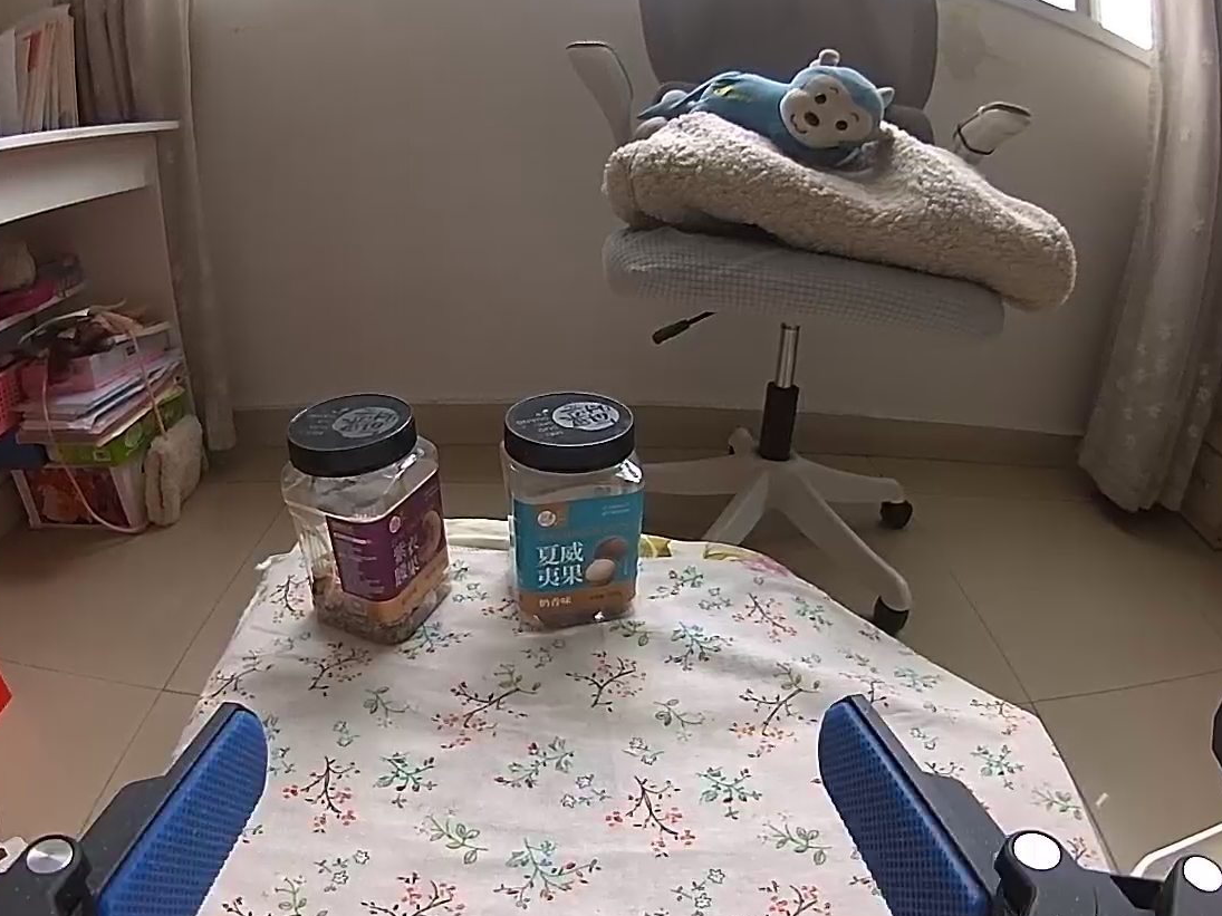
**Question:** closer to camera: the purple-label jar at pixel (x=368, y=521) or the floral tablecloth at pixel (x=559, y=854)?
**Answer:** The floral tablecloth, I think.

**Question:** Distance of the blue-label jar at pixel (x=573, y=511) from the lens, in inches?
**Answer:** About 18.6 inches.

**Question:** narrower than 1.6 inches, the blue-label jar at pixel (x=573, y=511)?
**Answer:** no

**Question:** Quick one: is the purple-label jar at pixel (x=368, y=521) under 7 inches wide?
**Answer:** yes

